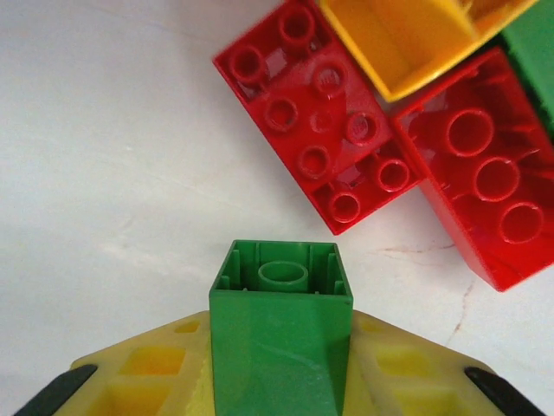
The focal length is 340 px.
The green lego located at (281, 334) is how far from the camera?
around 72 mm
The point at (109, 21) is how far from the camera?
around 109 mm
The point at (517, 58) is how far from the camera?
around 79 mm
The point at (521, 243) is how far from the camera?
around 100 mm
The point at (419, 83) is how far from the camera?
around 77 mm
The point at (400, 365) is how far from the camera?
around 72 mm
